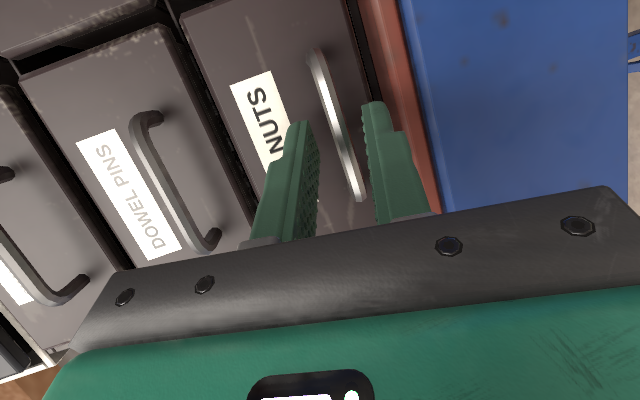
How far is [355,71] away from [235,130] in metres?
0.069

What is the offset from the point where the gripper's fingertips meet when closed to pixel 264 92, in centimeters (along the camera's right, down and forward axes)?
(-3.7, -2.3, 1.4)

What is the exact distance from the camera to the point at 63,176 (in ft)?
0.570

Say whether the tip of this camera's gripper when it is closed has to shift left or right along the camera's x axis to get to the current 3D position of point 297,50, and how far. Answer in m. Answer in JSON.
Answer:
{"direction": "left", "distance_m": 0.020}

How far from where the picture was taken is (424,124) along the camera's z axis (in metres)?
0.163

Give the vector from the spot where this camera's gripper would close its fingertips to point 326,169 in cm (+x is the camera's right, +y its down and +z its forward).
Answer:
(-0.5, 1.5, 3.1)

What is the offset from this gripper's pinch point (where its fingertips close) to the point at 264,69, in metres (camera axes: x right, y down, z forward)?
(-0.037, -0.033, 0.011)

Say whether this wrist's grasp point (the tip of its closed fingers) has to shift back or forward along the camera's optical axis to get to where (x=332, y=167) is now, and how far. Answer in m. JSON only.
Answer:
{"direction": "forward", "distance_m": 0.031}

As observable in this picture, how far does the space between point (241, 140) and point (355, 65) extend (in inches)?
2.79

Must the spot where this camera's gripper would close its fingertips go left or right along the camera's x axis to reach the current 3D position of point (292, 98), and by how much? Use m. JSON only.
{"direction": "left", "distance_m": 0.023}

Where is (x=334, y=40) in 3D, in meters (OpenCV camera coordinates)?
(0.007, -0.079, 0.158)

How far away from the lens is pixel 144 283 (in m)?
0.075

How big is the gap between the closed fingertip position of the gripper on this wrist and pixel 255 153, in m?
0.051

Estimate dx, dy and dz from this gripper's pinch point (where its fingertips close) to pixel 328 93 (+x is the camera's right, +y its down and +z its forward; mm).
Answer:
(-5, -14, -11)

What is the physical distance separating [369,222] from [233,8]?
132 millimetres

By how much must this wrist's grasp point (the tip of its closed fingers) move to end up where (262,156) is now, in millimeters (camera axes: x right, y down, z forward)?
(-40, 8, 25)

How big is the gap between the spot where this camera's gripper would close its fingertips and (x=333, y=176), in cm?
3.8

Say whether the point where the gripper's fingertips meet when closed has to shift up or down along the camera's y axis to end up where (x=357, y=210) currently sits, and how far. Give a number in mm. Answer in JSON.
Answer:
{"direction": "down", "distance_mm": 38}

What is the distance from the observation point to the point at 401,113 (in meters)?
0.160

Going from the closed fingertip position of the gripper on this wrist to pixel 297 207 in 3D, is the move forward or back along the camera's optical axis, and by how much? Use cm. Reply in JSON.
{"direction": "back", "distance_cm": 4.7}
